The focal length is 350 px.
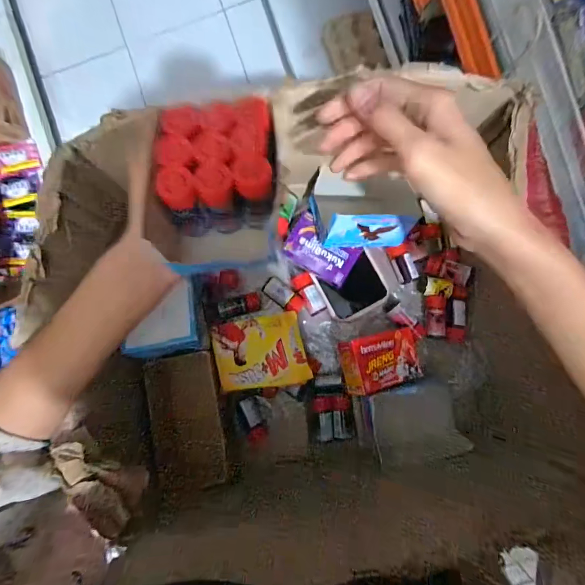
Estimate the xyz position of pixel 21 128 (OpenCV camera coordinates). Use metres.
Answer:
(-0.672, -0.406, 0.865)

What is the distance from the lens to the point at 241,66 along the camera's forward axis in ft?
3.204

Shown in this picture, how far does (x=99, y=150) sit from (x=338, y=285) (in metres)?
0.271

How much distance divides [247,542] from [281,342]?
20.9cm

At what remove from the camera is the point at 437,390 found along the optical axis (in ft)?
1.388

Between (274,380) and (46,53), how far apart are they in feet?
3.948

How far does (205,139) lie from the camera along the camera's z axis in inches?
8.98

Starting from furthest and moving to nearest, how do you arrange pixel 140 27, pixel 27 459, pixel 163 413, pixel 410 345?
pixel 140 27, pixel 410 345, pixel 163 413, pixel 27 459

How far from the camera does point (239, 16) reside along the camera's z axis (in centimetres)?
97.4

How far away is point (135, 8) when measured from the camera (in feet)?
3.320

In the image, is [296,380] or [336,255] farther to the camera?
[336,255]

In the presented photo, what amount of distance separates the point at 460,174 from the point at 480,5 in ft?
0.939

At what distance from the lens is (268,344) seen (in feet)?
1.191

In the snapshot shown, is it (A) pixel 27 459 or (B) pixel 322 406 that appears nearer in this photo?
(A) pixel 27 459

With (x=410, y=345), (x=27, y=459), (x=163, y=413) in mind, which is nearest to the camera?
(x=27, y=459)

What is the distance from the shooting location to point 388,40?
0.562m

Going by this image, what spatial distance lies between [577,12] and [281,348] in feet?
1.310

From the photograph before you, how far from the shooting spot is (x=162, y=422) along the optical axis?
1.111 ft

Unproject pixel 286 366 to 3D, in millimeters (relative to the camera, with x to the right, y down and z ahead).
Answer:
(-6, 75, 354)

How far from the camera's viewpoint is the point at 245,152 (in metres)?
0.223

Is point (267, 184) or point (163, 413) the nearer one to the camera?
point (267, 184)

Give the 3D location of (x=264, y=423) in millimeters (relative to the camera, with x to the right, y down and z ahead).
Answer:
(-34, 156, 416)

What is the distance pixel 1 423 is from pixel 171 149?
0.713ft
